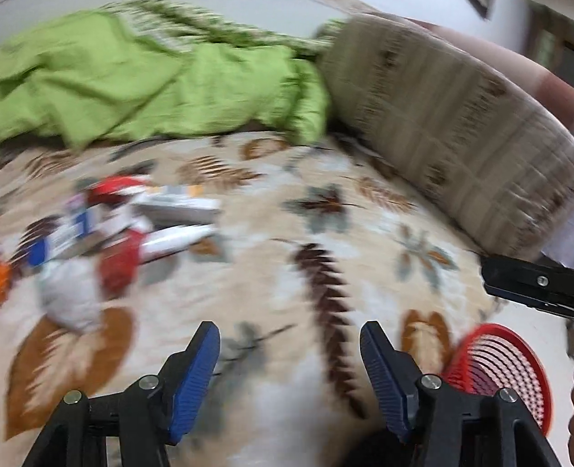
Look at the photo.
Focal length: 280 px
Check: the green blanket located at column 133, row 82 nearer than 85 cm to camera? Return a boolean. True
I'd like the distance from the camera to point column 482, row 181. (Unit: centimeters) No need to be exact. 46 cm
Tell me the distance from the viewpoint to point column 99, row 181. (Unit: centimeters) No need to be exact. 39 cm
